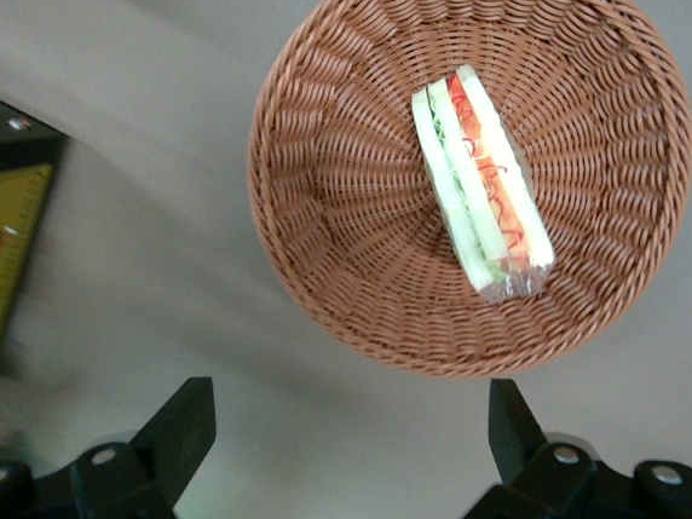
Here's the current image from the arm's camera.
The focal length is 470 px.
How does the arm need to move the fingertips, in the gripper frame, to reach the basket at (328, 179)? Measure in centimeters. No need to be exact. Reply in plain English. The basket at (328, 179) is 3 centimetres left, 6 centimetres up and 21 centimetres forward.
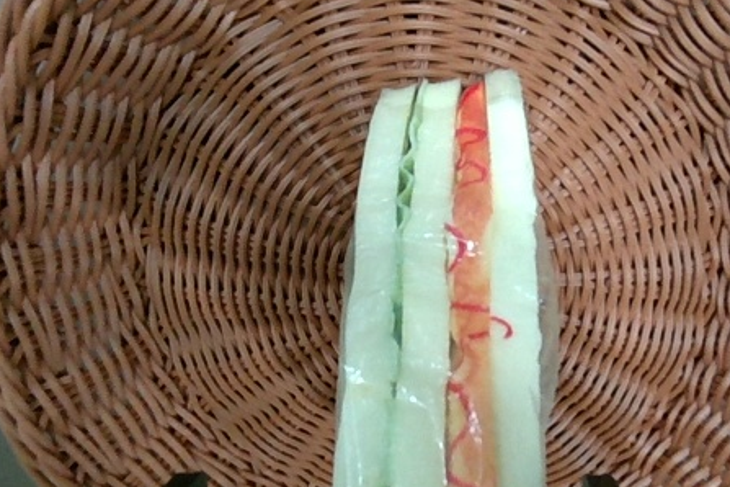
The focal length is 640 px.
How does the arm need to move the fingertips, in the gripper frame, to reach the sandwich at (443, 355)? Measure in centimeters. No need to be exact. Reply in plain English. The sandwich at (443, 355) is 1 centimetre right, 4 centimetres up and 1 centimetre back.
